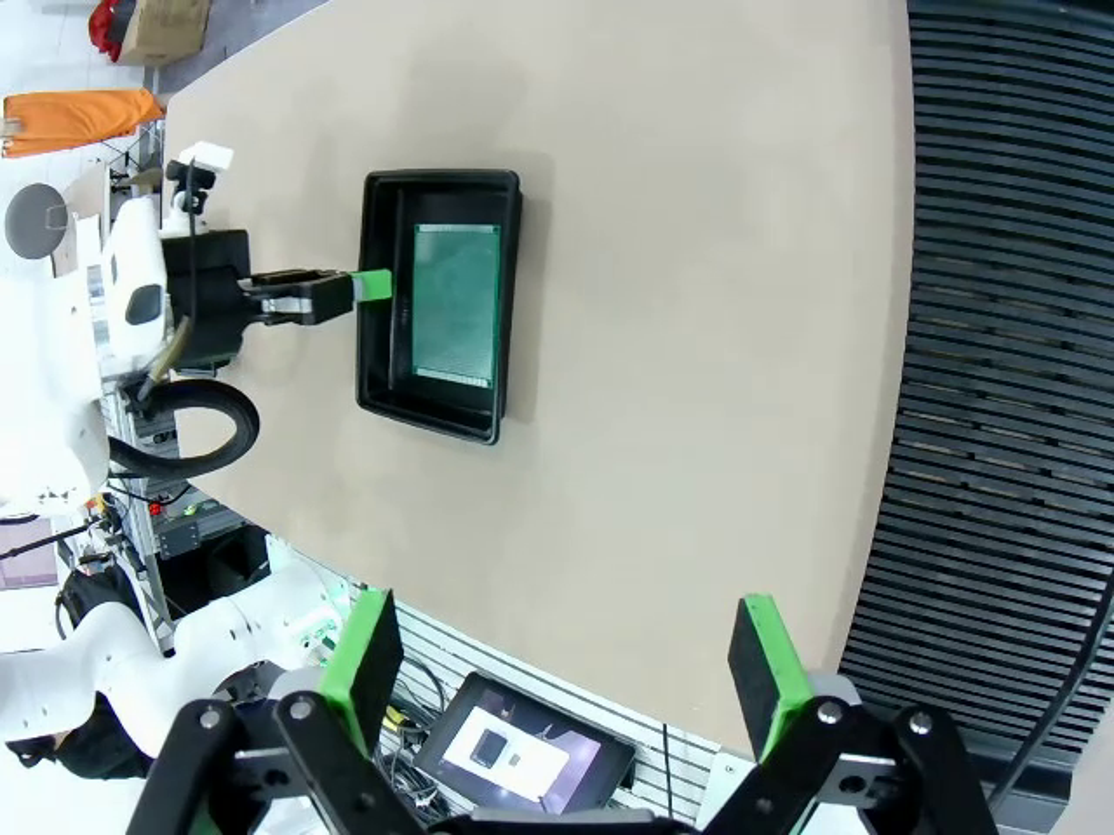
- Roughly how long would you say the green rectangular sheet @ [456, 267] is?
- 12.0 centimeters, roughly.
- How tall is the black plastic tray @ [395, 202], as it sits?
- Its top is 3.3 centimeters up.
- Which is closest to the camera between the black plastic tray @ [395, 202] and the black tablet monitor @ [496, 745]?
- I'd say the black plastic tray.
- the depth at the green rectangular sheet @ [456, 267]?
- Somewhere near 44.7 centimeters.
